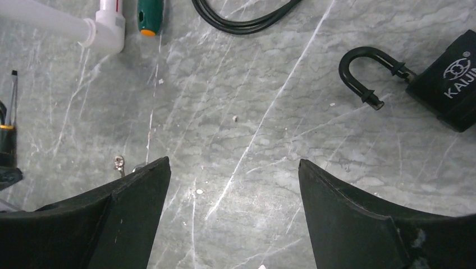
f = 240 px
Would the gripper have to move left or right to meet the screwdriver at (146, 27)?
Left.
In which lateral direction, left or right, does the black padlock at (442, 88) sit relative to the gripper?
Right.
